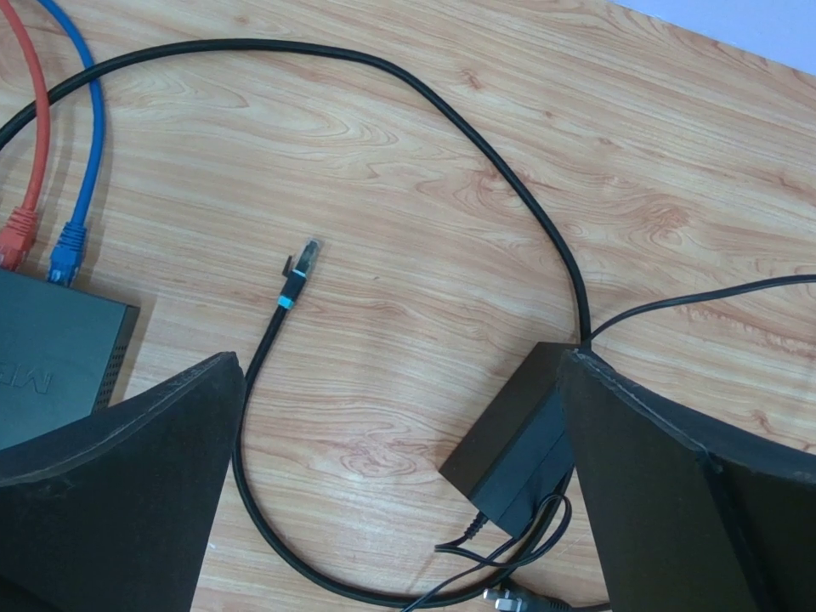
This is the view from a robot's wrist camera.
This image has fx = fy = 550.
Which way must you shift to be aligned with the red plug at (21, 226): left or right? Left
